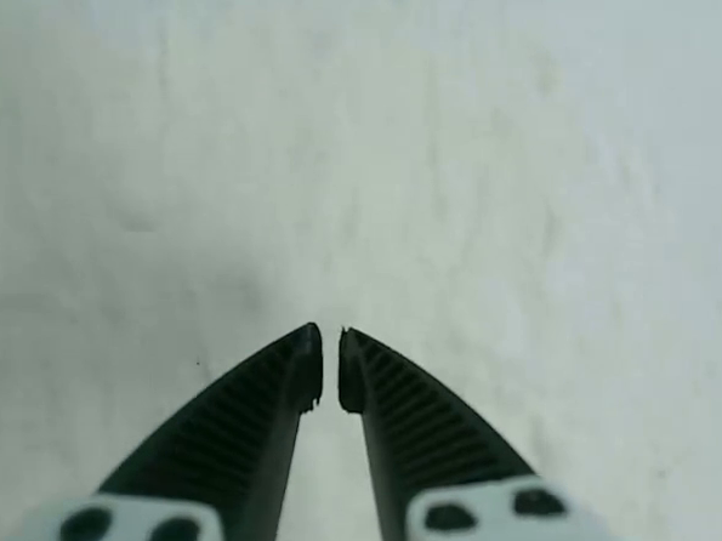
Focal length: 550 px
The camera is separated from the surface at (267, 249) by 18.1 centimetres.
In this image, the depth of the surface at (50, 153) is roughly 18.0 centimetres.
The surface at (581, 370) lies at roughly 18.1 centimetres from the camera.
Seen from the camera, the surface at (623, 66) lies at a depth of 18.9 centimetres.
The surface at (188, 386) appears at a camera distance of 17.7 centimetres.
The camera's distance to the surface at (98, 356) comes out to 17.6 centimetres.
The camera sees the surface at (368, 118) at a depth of 18.5 centimetres.
